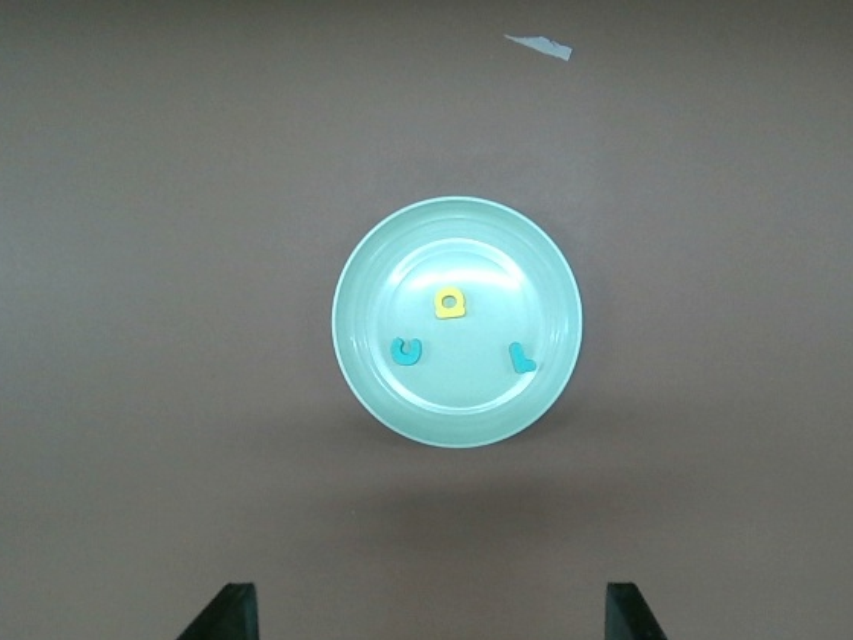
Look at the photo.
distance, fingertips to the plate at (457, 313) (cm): 33.7
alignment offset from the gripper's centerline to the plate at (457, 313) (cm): left: 0.1, then up: 8.2
